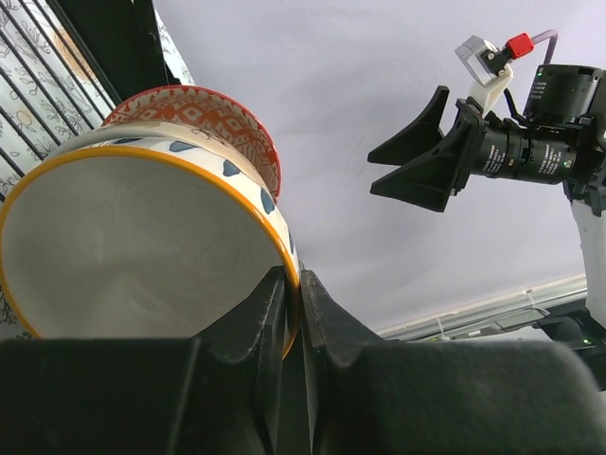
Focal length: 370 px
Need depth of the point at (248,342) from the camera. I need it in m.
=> Somewhere near 0.076 m.
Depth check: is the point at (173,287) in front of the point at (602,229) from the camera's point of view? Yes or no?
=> yes
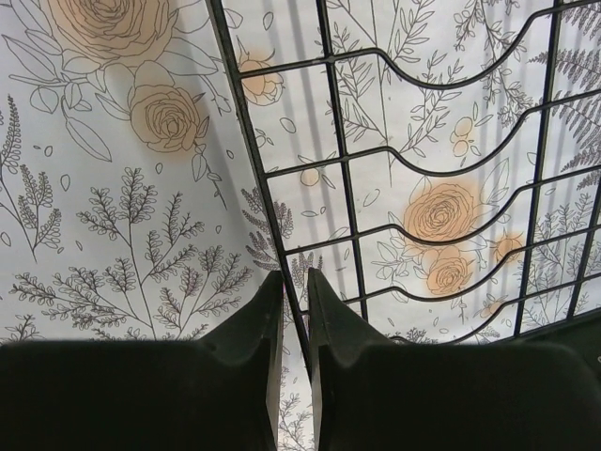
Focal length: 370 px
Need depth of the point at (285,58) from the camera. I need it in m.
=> Somewhere near 0.144 m.
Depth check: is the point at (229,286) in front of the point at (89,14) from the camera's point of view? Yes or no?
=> no
